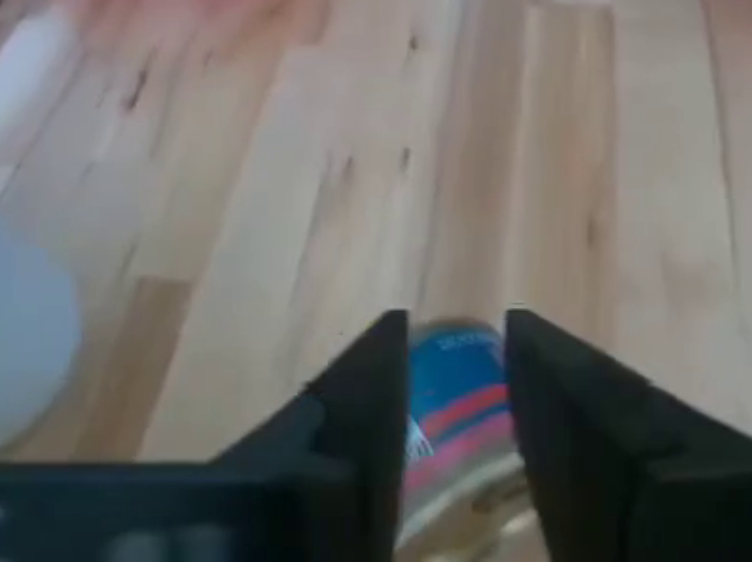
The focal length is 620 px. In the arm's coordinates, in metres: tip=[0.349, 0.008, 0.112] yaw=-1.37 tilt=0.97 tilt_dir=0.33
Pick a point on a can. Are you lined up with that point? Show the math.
Can: at (465, 508)
Where the gripper would land if it went straight down: (485, 415)
Error right in the picture: about -0.006 m
Error up in the picture: about -0.019 m
Picture right, in the arm's axes = (cos(yaw), sin(yaw)) = (cos(-1.37), sin(-1.37)) = (0.199, -0.980)
Picture up, in the arm's axes = (-sin(yaw), cos(yaw)) = (0.980, 0.199)
Move = error right * picture right + error up * picture up = -0.006 * (0.199, -0.980) + (-0.019) * (0.980, 0.199) = (-0.020, 0.002) m
New position = tip + move = (0.349, 0.008) + (-0.020, 0.002) = (0.329, 0.010) m
Distance to move = sqrt((-0.020)^2 + 0.002^2) = 0.02010 m
Lined up (within 0.02 m)? 0.02010 >= 0.02, so no
